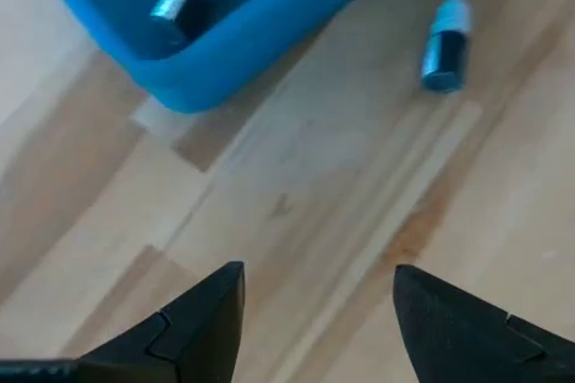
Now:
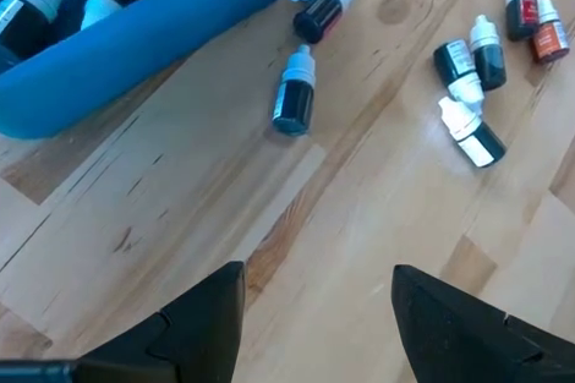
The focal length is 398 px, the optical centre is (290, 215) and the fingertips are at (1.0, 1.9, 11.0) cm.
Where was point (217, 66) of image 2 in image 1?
[362, 26]
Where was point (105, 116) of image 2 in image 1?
[258, 86]
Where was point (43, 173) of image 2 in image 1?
[206, 143]
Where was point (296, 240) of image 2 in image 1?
[451, 203]
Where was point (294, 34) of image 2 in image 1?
out of view
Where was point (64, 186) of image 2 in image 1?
[224, 155]
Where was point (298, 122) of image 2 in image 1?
[454, 75]
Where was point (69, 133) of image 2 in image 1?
[226, 105]
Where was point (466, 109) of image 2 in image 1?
out of view
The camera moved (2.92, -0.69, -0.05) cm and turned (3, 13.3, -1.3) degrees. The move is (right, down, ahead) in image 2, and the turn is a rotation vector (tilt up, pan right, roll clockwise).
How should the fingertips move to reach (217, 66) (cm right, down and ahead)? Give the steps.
In image 1: (362, 26)
Lens distortion: small
Corrected for the turn = (362, 26) rotated by (-3, -13.3, 1.3) degrees = (272, 54)
Parallax in x = 272 − 217 = 55 px
Pixels from centre = 272 − 290 = -18 px
Depth = (focal length × move right − pixels from centre × move ahead) ÷ parallax = (398 × 2.92 − (-18) × (-0.05)) ÷ 55 = (1162.16 − 0.9) ÷ 55 = 1161.26 ÷ 55 = 21.1 cm
Right of the camera = (x − centre x) × depth ÷ focal length = (217 − 290) × 21.1 ÷ 398 = -3.9 cm
Down from the camera = (y − centre y) × depth ÷ focal length = (66 − 215) × 21.1 ÷ 398 = -7.9 cm
Offset = (right, down, depth) − fingertips = (-3.9, -7.9, 21.1) − (1.0, 1.9, 11.0) = (-4.9, -9.8, 10.1) cm
Would closing now pinch that exact spot? no
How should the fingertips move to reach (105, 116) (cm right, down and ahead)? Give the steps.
In image 1: (258, 86)
Lens distortion: small
Corrected for the turn = (258, 86) rotated by (-3, -13.3, 1.3) degrees = (166, 102)
Parallax in x = 166 − 105 = 61 px
Pixels from centre = 166 − 290 = -124 px
Depth = (focal length × move right − pixels from centre × move ahead) ÷ parallax = (398 × 2.92 − (-124) × (-0.05)) ÷ 61 = (1162.16 − 6.2) ÷ 61 = 1155.96 ÷ 61 = 19.0 cm
Right of the camera = (x − centre x) × depth ÷ focal length = (105 − 290) × 19.0 ÷ 398 = -8.8 cm
Down from the camera = (y − centre y) × depth ÷ focal length = (116 − 215) × 19.0 ÷ 398 = -4.7 cm
Offset = (right, down, depth) − fingertips = (-8.8, -4.7, 19.0) − (1.0, 1.9, 11.0) = (-9.8, -6.6, 8.0) cm
Would closing now pinch that exact spot? no
